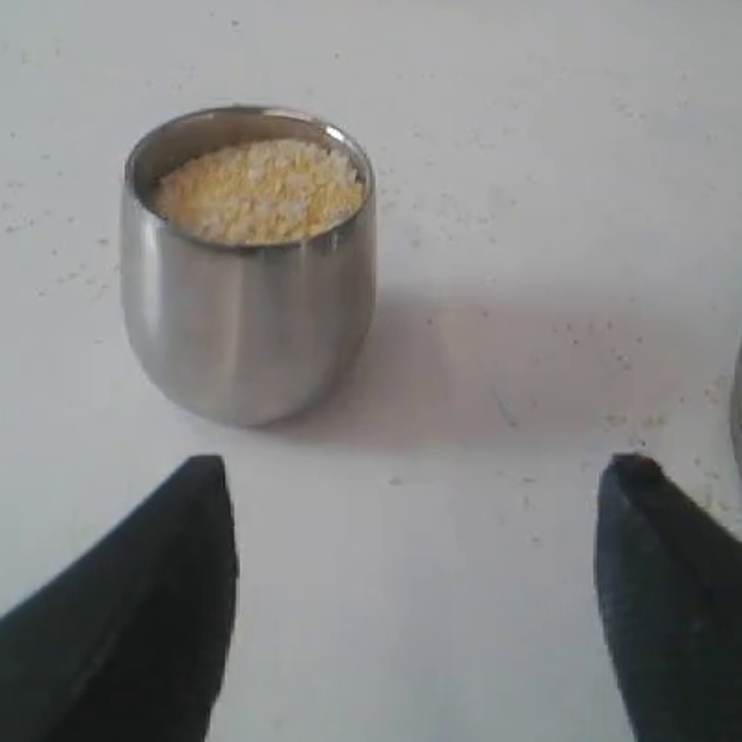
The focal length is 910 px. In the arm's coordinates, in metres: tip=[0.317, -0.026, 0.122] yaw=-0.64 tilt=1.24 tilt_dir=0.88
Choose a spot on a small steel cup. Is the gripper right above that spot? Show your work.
Small steel cup: pixel (248, 272)
Where the gripper would land: below the image
Gap right in the image: about -0.034 m
Gap up in the image: about 0.107 m
Image right, in the arm's axes = (cos(yaw), sin(yaw)) = (cos(-0.64), sin(-0.64)) = (0.802, -0.597)
Image up, in the arm's axes = (-sin(yaw), cos(yaw)) = (0.597, 0.802)
Move = gap right * image right + gap up * image up = -0.034 * (0.802, -0.597) + 0.107 * (0.597, 0.802) = (0.037, 0.106) m
Goal = tip + move = (0.317, -0.026) + (0.037, 0.106) = (0.354, 0.080) m
Length of the move = sqrt(0.037^2 + 0.106^2) = 0.112 m
Lined up (within 0.02 m)? 0.112 >= 0.02, so no
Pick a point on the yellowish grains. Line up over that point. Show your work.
Yellowish grains: pixel (261, 186)
Where the gripper would land: below the image
Gap right in the image: about -0.035 m
Gap up in the image: about 0.145 m
Image right, in the arm's axes = (cos(yaw), sin(yaw)) = (cos(-0.64), sin(-0.64)) = (0.802, -0.597)
Image up, in the arm's axes = (-sin(yaw), cos(yaw)) = (0.597, 0.802)
Move = gap right * image right + gap up * image up = -0.035 * (0.802, -0.597) + 0.145 * (0.597, 0.802) = (0.058, 0.137) m
Goal = tip + move = (0.317, -0.026) + (0.058, 0.137) = (0.375, 0.111) m
Length of the move = sqrt(0.058^2 + 0.137^2) = 0.149 m
Lined up before moving (within 0.02 m)? 0.149 >= 0.02, so no
